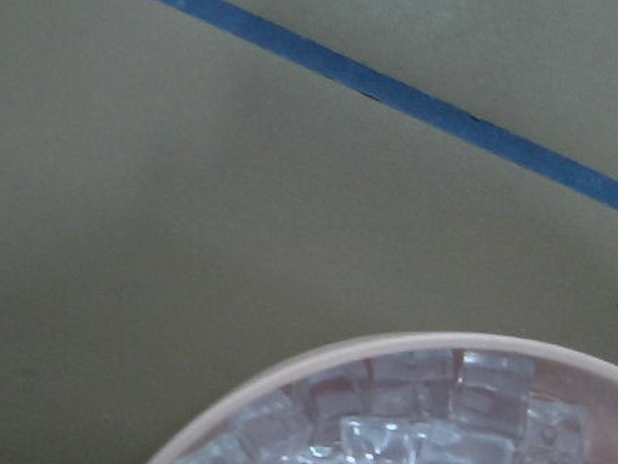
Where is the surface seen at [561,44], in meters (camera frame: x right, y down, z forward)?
(0.095, -0.070, 0.256)

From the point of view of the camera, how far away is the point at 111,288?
0.818 feet

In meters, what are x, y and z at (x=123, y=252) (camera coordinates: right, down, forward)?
(-0.071, 0.008, 0.249)

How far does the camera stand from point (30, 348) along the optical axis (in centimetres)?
24.8

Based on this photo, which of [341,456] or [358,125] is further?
[358,125]

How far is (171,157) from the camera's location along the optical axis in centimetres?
24.8

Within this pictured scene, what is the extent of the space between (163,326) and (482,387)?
0.120 meters

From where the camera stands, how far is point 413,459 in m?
0.200

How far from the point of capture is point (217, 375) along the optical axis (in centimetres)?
25.4

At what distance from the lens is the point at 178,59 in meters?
0.246

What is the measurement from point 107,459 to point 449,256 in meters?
0.155

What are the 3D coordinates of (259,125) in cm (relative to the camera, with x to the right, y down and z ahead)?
(-1.9, -4.0, 25.0)

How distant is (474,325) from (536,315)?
0.079ft

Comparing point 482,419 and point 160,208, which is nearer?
point 482,419

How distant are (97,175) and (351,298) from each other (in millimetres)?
108

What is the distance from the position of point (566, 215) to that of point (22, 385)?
8.69 inches

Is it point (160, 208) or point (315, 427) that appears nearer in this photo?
point (315, 427)

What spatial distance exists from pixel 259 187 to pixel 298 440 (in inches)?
3.72

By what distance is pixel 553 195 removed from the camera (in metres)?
0.260

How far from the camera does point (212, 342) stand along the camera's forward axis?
0.253 m

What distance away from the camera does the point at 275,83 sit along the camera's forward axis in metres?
0.249
